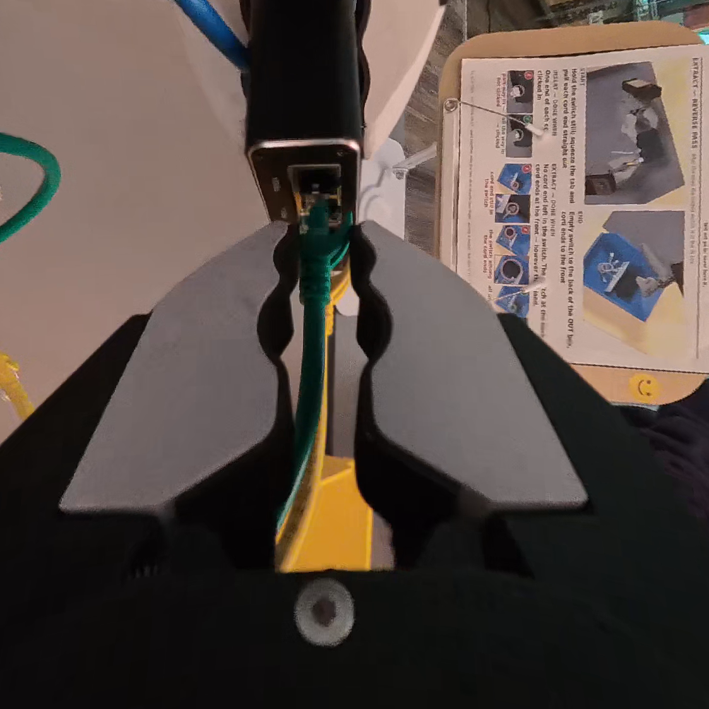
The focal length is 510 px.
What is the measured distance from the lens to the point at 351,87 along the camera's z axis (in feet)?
0.37

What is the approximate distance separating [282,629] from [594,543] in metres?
0.04

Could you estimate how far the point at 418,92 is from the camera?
2247mm

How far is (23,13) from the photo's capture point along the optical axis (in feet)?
0.84

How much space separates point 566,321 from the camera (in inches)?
18.62

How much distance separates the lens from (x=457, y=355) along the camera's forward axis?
0.293 ft

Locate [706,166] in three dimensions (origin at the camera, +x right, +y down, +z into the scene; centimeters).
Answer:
(30.3, -16.5, 42.8)

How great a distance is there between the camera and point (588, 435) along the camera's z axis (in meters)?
0.08

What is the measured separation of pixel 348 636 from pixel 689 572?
39 millimetres

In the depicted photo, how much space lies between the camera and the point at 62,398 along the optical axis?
0.08 metres

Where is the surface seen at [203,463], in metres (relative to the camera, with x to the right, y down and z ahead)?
(-0.021, 0.014, 0.072)

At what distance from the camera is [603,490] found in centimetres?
7.2

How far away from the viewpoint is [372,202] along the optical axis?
1.929 feet

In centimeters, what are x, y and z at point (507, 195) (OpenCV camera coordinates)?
(14.3, -15.3, 46.2)
